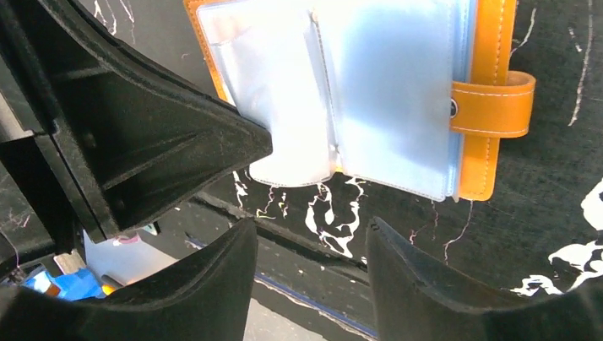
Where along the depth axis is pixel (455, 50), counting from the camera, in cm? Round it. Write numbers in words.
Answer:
thirteen centimetres
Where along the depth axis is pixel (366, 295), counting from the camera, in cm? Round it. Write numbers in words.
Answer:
twenty-nine centimetres
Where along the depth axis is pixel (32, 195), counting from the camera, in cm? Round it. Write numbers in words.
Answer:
eleven centimetres
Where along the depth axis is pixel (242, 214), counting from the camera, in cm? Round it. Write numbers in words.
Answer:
thirty-one centimetres
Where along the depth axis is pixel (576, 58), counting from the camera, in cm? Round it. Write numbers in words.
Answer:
thirteen centimetres
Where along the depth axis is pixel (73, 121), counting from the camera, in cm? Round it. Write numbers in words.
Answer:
twelve centimetres
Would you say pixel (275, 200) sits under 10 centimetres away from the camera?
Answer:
no
